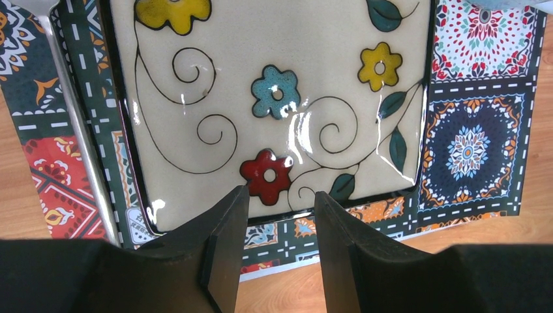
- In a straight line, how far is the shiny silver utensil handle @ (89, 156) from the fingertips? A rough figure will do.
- 12 centimetres
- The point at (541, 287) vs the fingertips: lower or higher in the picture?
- lower
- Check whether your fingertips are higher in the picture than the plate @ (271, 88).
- no
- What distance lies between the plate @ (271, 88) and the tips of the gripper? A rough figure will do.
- 8 centimetres
